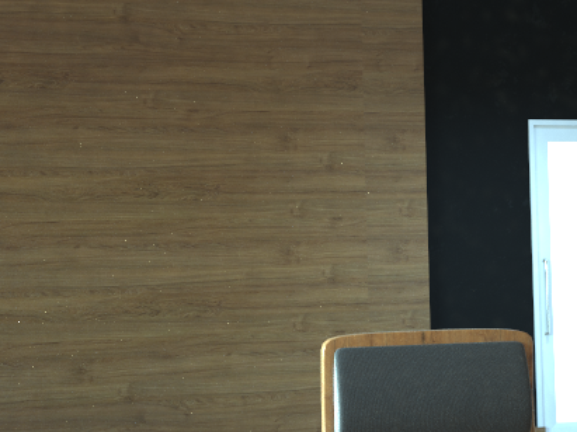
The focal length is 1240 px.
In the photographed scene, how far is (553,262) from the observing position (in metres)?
8.42

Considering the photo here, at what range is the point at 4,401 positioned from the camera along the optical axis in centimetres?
732

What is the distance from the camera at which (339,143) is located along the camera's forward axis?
792cm

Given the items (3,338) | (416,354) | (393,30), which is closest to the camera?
(416,354)

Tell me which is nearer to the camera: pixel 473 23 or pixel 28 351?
pixel 28 351

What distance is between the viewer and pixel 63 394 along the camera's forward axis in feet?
24.3

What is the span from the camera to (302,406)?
307 inches

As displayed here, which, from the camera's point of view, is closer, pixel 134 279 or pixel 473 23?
pixel 134 279

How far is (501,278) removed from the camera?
8.29 m

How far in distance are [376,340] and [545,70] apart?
6.54 meters

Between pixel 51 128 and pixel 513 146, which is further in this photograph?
pixel 513 146

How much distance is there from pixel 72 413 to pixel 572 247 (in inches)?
138

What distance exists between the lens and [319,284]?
25.7 ft

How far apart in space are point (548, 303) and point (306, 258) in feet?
5.68

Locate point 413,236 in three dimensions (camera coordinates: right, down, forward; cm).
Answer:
(81, 13, 803)

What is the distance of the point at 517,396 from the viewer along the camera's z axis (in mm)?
2231

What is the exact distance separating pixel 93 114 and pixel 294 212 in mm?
1384

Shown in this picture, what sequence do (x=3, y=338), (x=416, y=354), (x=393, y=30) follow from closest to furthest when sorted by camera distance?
(x=416, y=354) → (x=3, y=338) → (x=393, y=30)

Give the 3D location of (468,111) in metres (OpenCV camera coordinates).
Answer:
(1.20, -0.70, 8.27)

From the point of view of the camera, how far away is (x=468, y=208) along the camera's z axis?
8.24 meters

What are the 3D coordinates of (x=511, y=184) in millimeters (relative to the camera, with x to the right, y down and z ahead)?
(1502, -213, 8332)

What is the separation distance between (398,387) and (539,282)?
6353 mm

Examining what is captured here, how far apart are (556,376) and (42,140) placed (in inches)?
147
